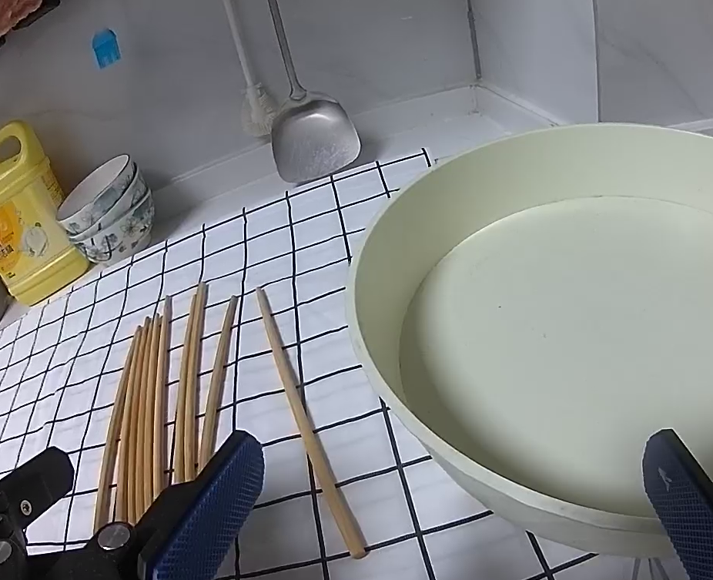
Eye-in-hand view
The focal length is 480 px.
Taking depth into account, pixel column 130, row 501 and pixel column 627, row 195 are 379 mm apart.
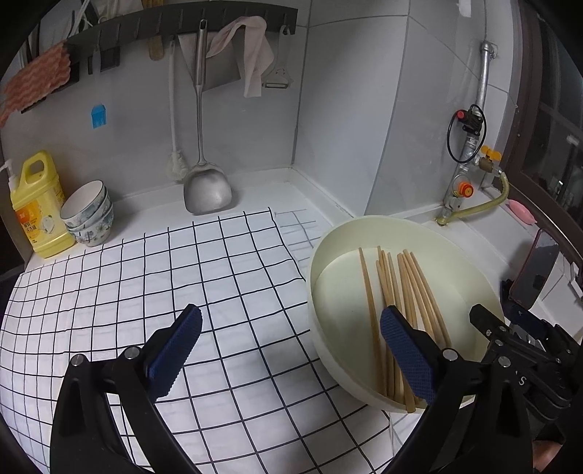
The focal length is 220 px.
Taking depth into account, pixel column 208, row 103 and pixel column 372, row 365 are 501 mm apart.
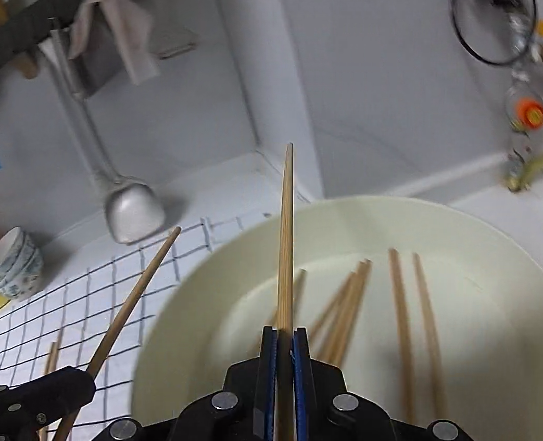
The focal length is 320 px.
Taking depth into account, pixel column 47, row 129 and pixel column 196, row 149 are 260 mm apart.
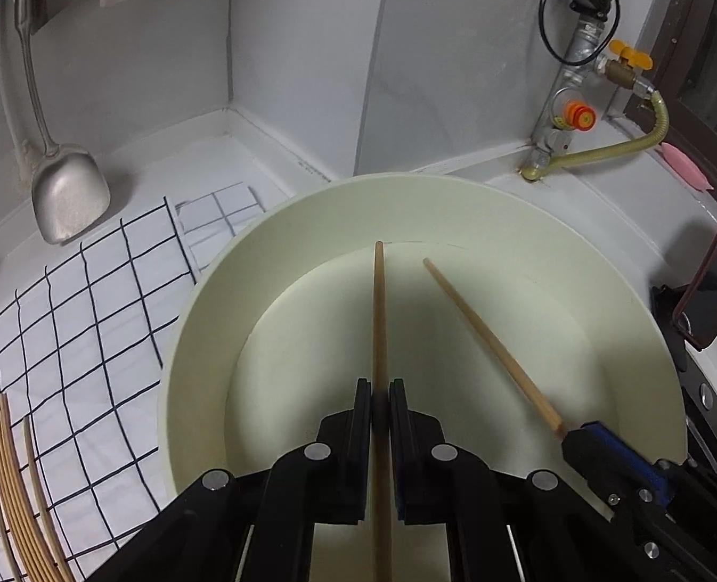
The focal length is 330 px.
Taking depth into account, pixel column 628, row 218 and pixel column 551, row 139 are 152 mm apart.
